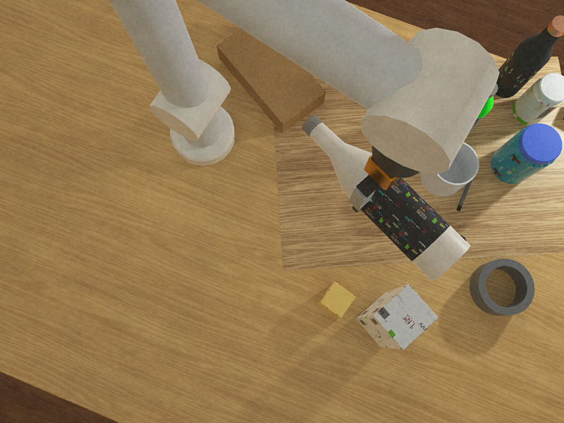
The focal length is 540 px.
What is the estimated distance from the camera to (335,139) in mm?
823

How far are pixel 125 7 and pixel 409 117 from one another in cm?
36.0

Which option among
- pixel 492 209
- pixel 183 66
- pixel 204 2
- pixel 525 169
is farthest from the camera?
pixel 492 209

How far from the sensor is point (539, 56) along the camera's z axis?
0.98 m

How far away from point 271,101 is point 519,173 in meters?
0.49

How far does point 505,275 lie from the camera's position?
105.2cm

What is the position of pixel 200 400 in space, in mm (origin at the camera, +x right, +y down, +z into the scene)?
(-149, 345, 994)

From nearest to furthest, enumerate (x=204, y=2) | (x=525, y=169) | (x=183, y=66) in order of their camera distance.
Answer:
(x=204, y=2) → (x=183, y=66) → (x=525, y=169)

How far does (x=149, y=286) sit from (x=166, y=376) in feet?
0.56

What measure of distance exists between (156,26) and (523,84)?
74.9cm

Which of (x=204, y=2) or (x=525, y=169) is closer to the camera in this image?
(x=204, y=2)

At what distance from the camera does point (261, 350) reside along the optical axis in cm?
101.5

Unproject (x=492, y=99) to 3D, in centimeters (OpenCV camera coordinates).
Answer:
(37.7, -20.1, 97.3)

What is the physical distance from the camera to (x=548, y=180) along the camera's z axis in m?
1.09

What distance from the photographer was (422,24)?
7.127 ft

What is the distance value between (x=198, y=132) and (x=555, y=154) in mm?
625

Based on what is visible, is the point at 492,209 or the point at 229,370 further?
the point at 492,209

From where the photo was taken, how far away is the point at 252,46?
1.09 metres

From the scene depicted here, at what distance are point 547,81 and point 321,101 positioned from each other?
1.396ft

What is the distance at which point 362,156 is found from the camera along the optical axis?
798 millimetres

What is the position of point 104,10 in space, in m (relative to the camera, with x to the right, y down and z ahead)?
(-0.379, -0.430, 1.163)

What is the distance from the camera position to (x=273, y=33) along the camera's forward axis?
0.50 meters

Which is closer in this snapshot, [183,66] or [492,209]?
[183,66]
